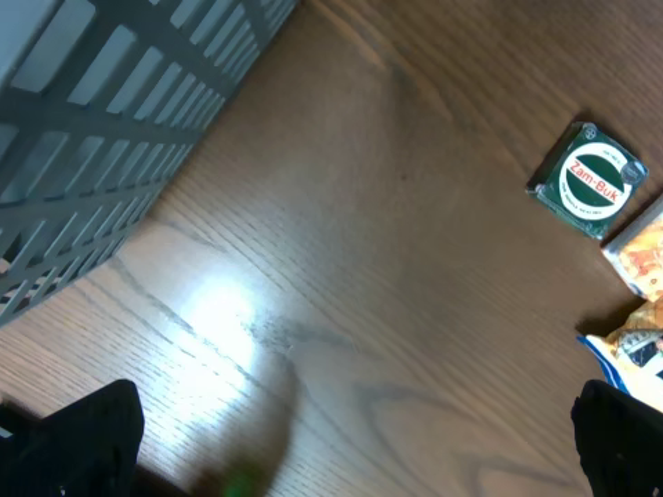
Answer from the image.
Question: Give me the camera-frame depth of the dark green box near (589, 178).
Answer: 0.327 m

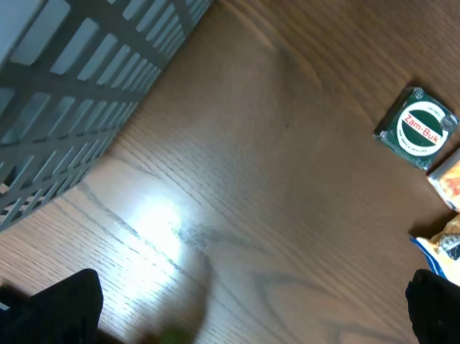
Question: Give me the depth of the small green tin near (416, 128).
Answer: 0.325 m

